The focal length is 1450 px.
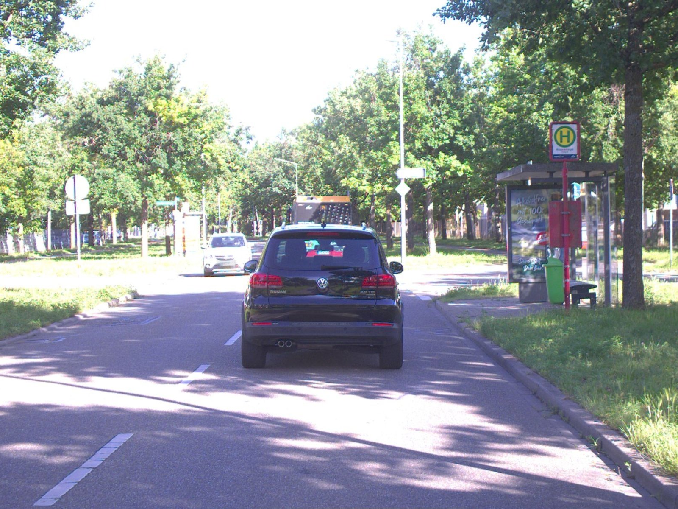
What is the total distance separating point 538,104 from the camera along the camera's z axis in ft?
221

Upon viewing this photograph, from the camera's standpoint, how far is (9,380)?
16.3 m

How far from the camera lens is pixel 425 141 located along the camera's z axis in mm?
60121

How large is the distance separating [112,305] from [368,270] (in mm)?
16550

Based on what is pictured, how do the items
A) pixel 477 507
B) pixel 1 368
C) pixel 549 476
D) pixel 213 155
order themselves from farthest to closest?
pixel 213 155, pixel 1 368, pixel 549 476, pixel 477 507

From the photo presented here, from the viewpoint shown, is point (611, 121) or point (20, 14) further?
point (611, 121)

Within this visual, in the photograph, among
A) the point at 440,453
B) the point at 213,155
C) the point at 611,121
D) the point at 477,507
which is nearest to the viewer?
the point at 477,507

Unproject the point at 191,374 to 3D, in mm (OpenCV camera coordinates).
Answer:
(-1619, 1311, 15975)

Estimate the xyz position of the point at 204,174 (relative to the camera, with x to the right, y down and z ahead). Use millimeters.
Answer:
(-6269, -3725, 67851)

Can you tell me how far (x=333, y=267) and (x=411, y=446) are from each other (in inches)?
195

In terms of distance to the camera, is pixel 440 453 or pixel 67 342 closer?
pixel 440 453

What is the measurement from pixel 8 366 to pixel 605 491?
11242 mm

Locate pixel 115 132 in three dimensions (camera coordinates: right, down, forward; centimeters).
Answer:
(-1012, -549, 6595)

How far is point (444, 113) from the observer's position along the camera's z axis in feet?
193

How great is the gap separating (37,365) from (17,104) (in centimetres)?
1302

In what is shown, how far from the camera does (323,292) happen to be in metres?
15.4

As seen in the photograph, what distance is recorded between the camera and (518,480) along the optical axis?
29.9 ft

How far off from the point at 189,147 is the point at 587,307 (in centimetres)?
4580

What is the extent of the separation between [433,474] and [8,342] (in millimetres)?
13705

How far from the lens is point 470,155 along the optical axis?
61712mm

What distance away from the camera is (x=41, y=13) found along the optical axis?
29712mm

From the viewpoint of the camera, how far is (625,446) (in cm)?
996

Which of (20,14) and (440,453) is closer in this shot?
(440,453)
